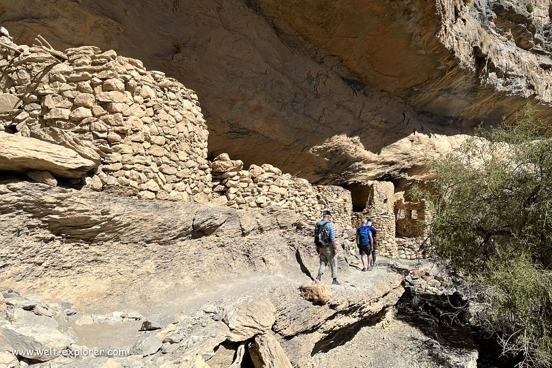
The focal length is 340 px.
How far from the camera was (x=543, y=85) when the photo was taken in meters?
11.4

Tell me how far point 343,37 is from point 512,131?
13.5 ft

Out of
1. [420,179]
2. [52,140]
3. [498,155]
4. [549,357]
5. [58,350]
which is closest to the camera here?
[58,350]

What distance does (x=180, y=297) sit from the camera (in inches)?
149

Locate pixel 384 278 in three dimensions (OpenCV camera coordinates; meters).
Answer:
(2.04, 1.77, 6.38)

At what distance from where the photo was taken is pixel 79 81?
3631 mm

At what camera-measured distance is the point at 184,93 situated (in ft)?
15.2

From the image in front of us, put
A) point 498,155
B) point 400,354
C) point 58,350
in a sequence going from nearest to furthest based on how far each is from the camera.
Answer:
point 58,350
point 400,354
point 498,155

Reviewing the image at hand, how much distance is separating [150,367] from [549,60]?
50.2ft

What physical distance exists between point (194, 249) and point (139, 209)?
0.98 metres

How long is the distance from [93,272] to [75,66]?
85.3 inches

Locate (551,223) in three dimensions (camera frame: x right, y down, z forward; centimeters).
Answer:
(424, 61, 523)

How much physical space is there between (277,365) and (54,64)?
3.91m

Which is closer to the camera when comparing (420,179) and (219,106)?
(219,106)

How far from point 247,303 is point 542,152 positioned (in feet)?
18.2

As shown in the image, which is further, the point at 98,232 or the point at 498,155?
the point at 498,155

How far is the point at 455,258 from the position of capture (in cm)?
650

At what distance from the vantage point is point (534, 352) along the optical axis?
16.5ft

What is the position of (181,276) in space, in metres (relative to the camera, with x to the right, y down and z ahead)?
(-1.12, 1.10, 4.03)

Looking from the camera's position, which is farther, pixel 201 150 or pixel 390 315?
pixel 390 315

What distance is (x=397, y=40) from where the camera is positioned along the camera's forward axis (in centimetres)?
800

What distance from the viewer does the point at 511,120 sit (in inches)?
484

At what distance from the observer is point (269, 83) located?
25.0 feet
